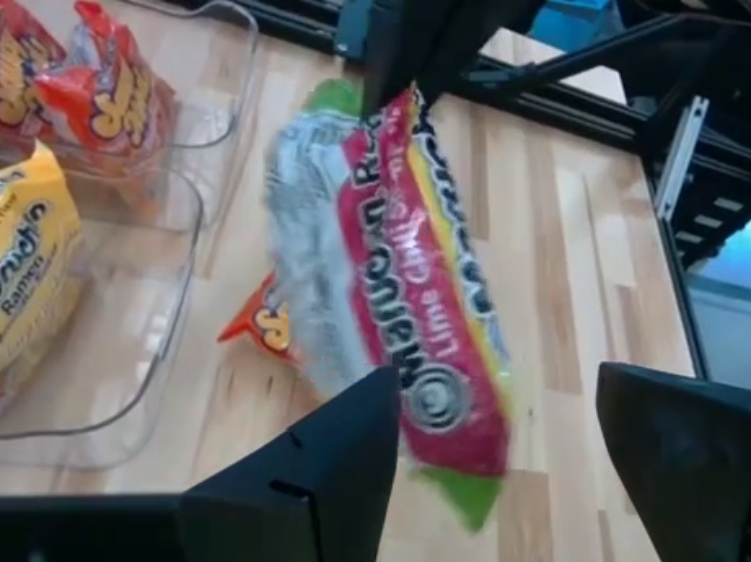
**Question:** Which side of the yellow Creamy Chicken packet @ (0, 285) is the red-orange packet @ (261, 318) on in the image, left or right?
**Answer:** Right

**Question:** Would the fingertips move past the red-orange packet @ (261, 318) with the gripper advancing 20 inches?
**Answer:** Yes

